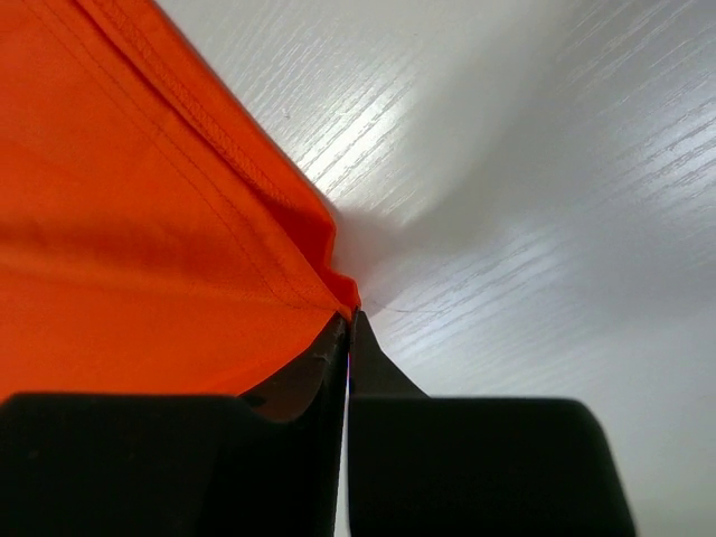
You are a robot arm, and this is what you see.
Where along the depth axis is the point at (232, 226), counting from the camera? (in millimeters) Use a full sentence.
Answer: The camera sees the point at (232, 226) at a depth of 160 mm.
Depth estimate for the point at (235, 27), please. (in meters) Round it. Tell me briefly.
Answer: The point at (235, 27) sits 0.14 m from the camera.
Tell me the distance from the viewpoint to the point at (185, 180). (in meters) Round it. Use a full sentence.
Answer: Measured from the camera, the point at (185, 180) is 0.16 m away.
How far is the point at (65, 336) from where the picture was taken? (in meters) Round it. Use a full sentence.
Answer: In this image, the depth of the point at (65, 336) is roughly 0.20 m.
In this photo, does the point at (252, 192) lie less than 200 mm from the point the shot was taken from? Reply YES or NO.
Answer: YES
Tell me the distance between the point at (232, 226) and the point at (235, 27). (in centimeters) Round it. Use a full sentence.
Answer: The vector from the point at (232, 226) to the point at (235, 27) has a length of 7 cm.
